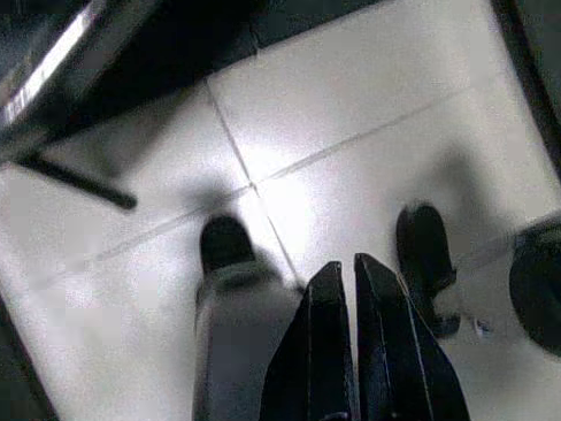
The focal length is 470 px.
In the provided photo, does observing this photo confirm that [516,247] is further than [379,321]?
Yes

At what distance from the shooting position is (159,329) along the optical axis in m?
0.615

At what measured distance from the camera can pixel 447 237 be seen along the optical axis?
65.5 cm

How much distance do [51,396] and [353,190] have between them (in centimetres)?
48.0

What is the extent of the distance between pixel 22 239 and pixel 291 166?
0.359m

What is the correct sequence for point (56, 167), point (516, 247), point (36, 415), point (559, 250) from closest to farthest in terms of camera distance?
point (559, 250)
point (516, 247)
point (56, 167)
point (36, 415)

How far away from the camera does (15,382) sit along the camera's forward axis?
0.574 metres

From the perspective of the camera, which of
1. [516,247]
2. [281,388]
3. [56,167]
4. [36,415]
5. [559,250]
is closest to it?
[281,388]

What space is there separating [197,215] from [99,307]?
17.3cm

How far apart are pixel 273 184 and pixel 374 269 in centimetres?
53.2

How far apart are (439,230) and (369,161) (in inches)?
5.33

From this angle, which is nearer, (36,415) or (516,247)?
(516,247)

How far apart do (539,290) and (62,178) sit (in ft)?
1.448

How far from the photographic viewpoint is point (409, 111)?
0.647 m

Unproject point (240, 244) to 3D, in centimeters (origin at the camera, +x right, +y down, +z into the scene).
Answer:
(-5.1, 4.4, 60.7)

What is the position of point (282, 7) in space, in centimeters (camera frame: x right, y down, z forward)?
(0.2, -26.7, 61.4)

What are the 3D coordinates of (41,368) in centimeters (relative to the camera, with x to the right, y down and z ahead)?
(-30.7, 20.3, 60.0)

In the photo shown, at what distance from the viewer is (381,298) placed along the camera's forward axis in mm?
89

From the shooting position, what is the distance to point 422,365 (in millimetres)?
75

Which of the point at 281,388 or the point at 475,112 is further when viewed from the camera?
the point at 475,112

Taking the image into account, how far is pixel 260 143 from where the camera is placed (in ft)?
2.058

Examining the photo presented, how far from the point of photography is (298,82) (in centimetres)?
63.0

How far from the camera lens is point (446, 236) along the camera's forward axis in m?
0.644
